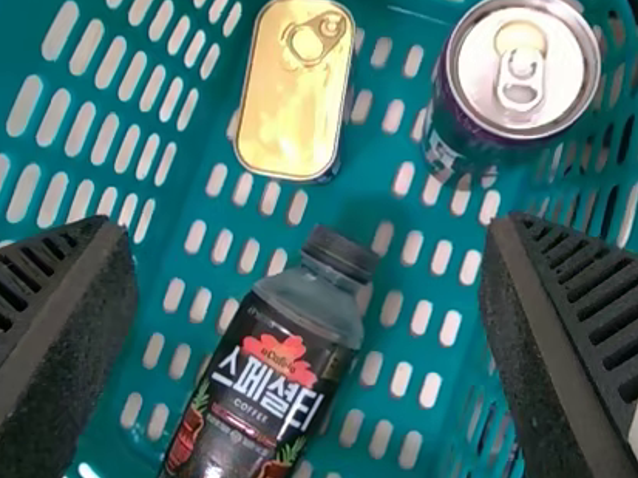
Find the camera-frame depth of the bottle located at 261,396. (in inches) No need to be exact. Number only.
12

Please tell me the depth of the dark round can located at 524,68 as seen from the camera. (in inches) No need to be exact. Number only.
8

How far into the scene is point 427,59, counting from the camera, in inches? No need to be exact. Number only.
14

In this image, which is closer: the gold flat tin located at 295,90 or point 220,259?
gold flat tin located at 295,90

